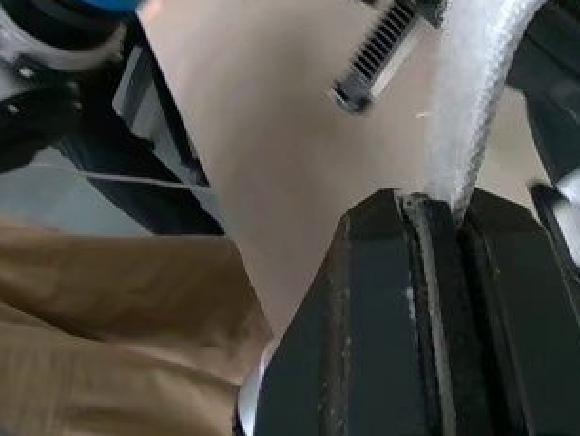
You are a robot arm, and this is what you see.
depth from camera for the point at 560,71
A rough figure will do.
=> about 18 centimetres
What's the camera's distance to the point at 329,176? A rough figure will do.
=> about 31 centimetres
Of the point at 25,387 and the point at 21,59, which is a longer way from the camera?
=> the point at 25,387
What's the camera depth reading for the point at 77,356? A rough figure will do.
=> about 85 centimetres
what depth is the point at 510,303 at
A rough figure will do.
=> about 7 centimetres
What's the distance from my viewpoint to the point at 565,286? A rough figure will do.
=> about 7 centimetres
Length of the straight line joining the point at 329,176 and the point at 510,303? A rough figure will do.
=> about 24 centimetres
